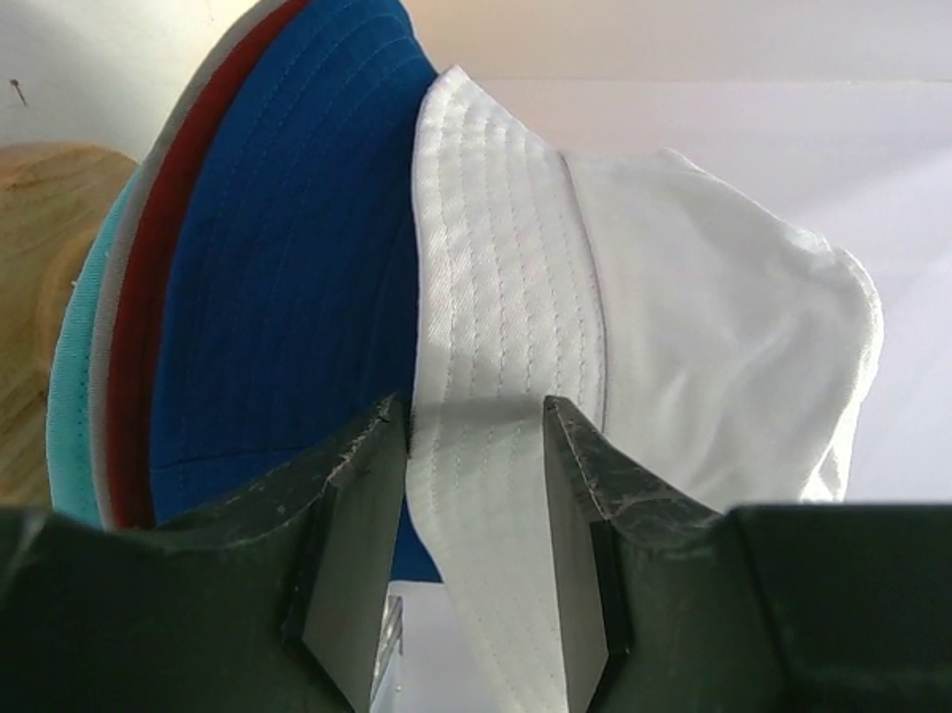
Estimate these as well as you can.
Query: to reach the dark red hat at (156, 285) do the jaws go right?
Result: no
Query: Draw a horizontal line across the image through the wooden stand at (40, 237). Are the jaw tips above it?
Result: No.
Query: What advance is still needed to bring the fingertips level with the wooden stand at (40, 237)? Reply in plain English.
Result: About 8.4cm along the axis.
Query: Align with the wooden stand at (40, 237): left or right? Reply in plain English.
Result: Going by the photo, left.
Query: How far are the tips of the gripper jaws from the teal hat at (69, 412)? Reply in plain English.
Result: Approximately 9.8cm.
